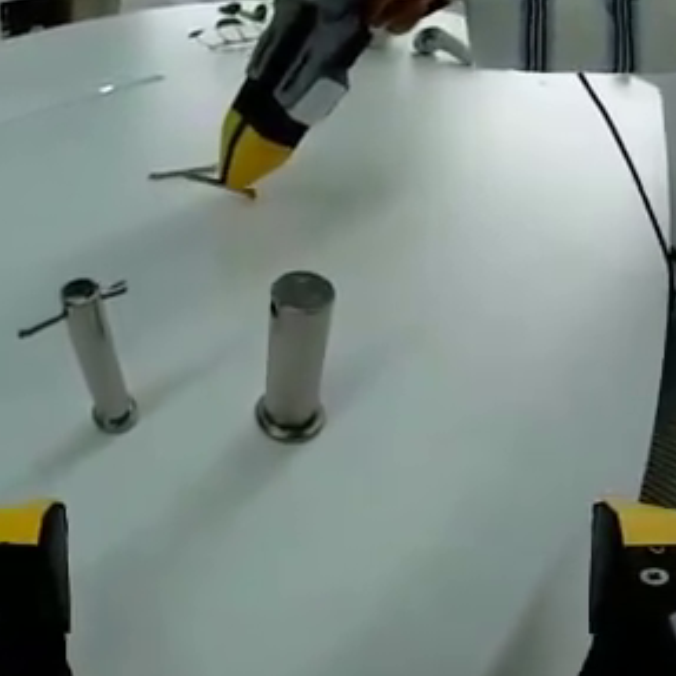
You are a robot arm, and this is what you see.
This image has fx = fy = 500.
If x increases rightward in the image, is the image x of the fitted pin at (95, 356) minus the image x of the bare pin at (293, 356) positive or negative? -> Negative
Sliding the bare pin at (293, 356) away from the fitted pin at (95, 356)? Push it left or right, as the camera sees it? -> Right
